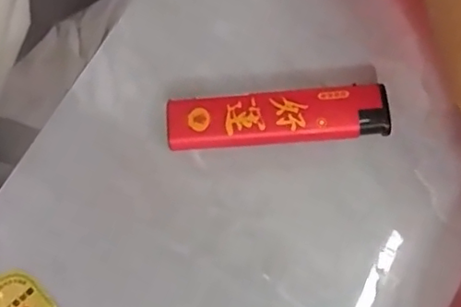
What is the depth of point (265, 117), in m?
0.202
